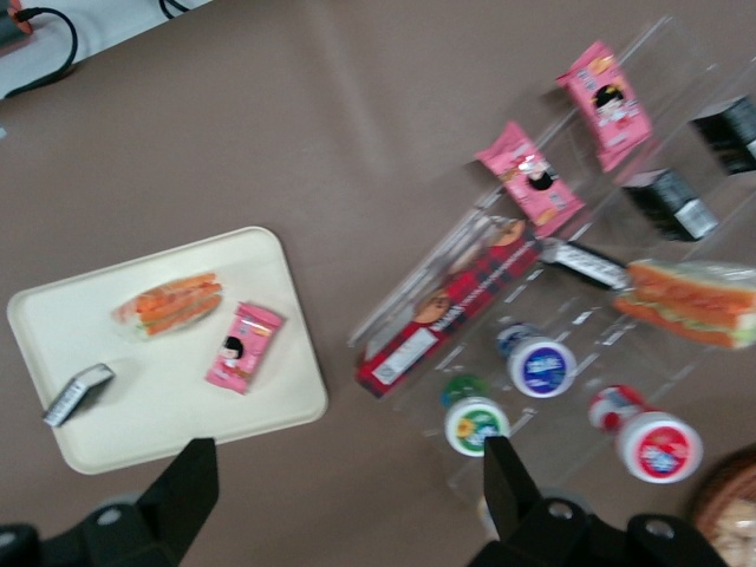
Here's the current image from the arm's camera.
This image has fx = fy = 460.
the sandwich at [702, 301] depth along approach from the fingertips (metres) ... 0.193
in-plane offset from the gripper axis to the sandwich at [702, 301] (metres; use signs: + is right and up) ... [0.251, 0.016]
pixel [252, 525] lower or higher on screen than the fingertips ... lower
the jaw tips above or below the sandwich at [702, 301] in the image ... below
